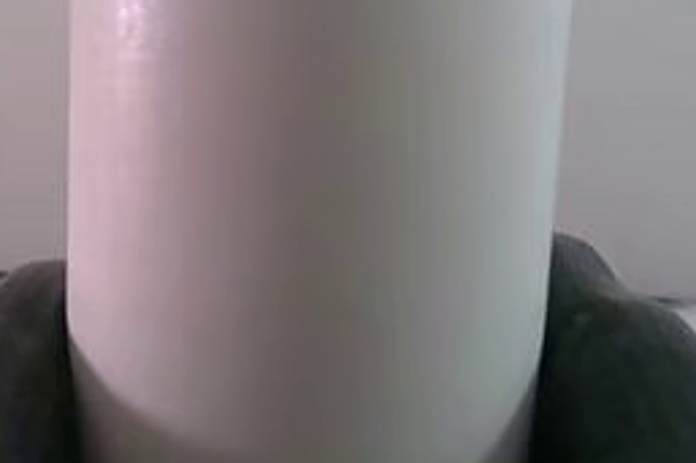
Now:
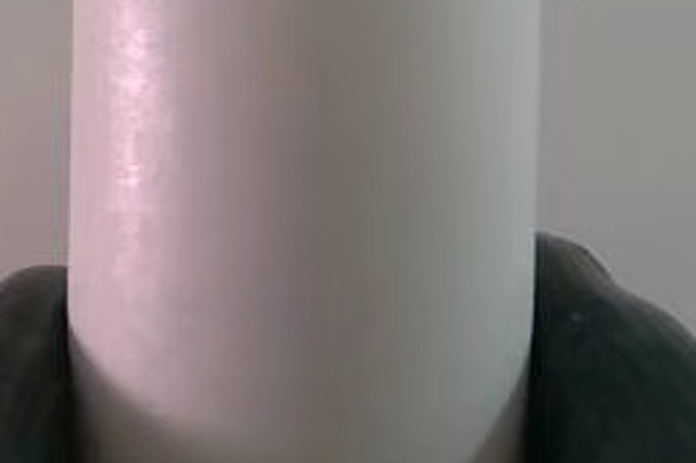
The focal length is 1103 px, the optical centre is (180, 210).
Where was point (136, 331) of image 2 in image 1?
moved
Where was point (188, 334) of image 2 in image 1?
moved
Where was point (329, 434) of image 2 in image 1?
moved
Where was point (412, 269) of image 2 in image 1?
moved
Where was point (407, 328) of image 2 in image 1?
moved
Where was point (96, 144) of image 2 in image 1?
moved
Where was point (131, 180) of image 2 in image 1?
moved
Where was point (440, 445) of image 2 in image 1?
moved
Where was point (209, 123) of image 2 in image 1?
moved
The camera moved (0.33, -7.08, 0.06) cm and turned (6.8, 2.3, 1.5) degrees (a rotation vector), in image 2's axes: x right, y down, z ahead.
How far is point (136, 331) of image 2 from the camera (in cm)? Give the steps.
Match in image 1: it moved, so can't triangulate
Estimated depth ≈ 7.0 cm
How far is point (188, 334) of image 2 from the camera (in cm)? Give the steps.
Match in image 1: it moved, so can't triangulate
Estimated depth ≈ 6.8 cm
